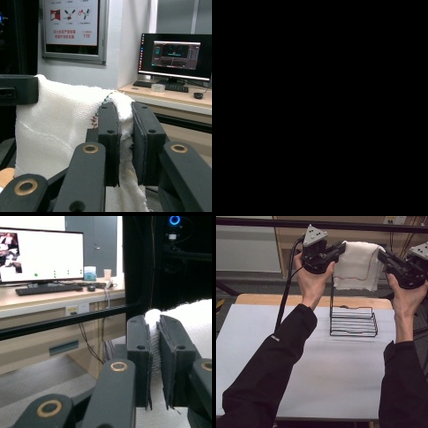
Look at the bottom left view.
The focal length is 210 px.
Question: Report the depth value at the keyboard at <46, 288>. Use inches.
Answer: 59.8 in

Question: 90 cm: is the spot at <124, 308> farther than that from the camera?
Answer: Yes

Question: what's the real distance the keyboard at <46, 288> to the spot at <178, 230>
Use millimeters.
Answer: 945 mm

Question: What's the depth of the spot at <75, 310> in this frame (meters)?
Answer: 1.443 m

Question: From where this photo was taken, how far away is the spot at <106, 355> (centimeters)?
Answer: 175.9 cm

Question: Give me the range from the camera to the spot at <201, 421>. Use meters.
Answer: 0.065 m

